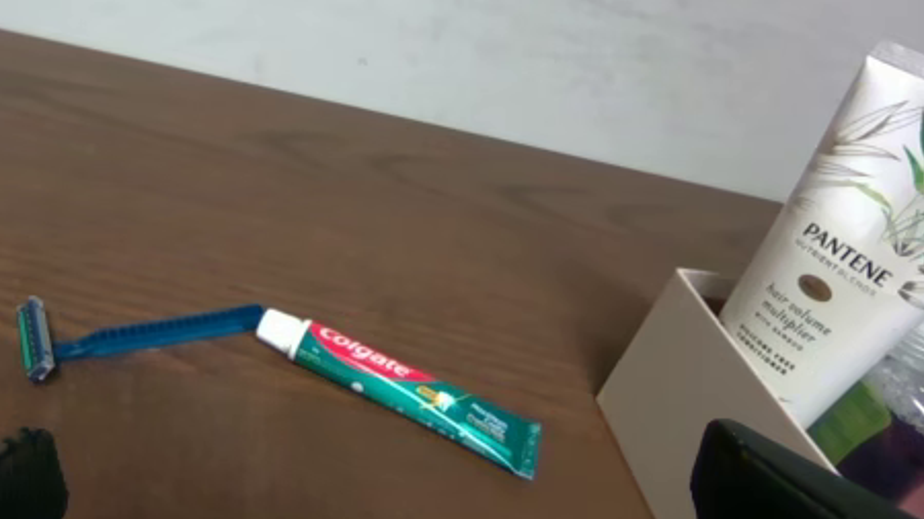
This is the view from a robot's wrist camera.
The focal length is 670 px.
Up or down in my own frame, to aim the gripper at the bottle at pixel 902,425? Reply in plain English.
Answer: For pointing at the bottle at pixel 902,425, the required vertical shift in the gripper's frame is down.
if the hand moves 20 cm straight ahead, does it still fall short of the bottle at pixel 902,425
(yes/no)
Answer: No.
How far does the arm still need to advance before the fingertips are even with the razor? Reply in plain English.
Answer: The forward distance from the fingertips along the tool axis to the razor is 19.6 cm.
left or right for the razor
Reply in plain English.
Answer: Measured against the claw, the razor lies left.
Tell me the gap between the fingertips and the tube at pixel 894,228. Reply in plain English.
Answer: From the end effector fingertips to the tube at pixel 894,228 it is 23.7 cm.
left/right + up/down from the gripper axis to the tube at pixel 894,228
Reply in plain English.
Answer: The alignment correction needed for the tube at pixel 894,228 in the gripper's own frame is 18.9 cm to the right and 3.3 cm down.
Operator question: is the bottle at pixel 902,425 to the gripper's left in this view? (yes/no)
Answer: No.
